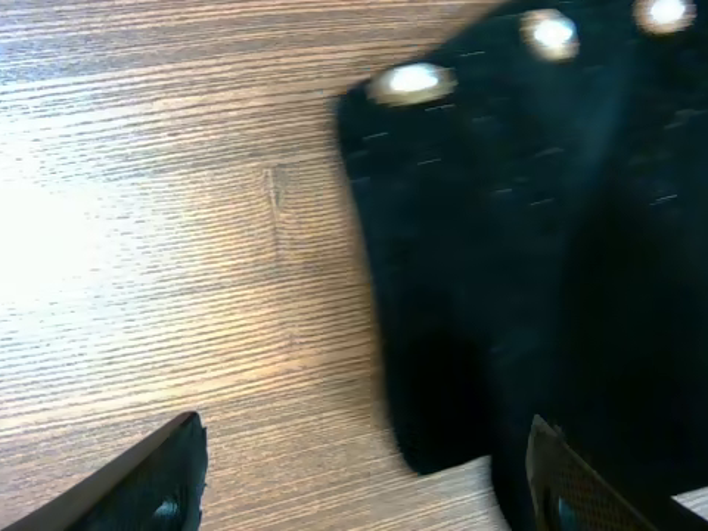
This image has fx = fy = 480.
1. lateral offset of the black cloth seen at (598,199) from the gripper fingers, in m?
right: 0.118 m
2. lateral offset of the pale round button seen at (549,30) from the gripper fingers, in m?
right: 0.086 m
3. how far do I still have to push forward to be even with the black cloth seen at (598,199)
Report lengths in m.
about 0.166 m
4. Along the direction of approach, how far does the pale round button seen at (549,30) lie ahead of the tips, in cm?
about 18.5 cm
